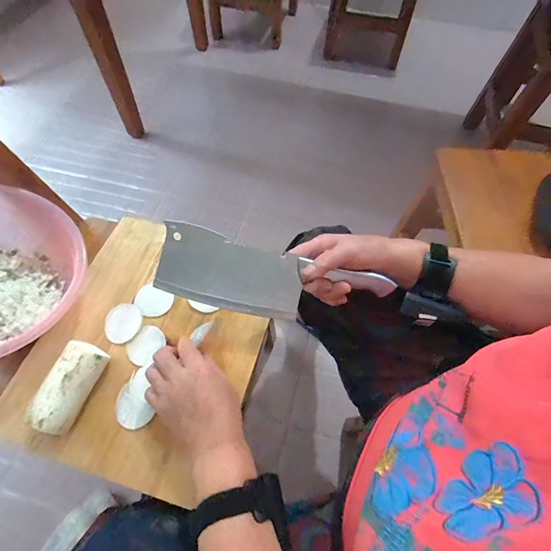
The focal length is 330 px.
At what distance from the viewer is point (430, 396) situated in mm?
342

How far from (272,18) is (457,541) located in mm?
2048

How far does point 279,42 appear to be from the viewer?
1716 mm

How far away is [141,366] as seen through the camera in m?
0.443

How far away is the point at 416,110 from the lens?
1.479m

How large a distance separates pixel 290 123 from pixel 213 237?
1407 millimetres

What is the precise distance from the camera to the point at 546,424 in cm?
22.2

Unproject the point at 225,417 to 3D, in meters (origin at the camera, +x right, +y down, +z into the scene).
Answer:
(-0.053, 0.152, 0.349)

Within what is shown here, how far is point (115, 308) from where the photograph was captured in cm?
48.1

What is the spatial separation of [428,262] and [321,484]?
59.5cm

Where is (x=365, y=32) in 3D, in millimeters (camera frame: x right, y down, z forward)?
(415, -1122, 1513)

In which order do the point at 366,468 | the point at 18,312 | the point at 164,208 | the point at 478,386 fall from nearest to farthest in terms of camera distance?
the point at 478,386 → the point at 366,468 → the point at 18,312 → the point at 164,208

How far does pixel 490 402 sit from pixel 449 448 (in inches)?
2.01

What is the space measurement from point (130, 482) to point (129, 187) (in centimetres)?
102.4

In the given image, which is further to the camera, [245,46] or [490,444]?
[245,46]

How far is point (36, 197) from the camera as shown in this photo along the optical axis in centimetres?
47.8

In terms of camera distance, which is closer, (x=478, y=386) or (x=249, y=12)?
(x=478, y=386)

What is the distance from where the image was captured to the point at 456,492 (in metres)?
0.244

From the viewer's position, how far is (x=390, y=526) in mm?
256

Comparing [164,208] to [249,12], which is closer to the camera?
[164,208]

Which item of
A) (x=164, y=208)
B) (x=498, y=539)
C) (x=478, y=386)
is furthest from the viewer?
(x=164, y=208)

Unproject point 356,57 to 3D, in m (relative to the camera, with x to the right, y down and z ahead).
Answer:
(0.394, -1.063, 1.592)

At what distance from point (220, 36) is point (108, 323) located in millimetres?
1871
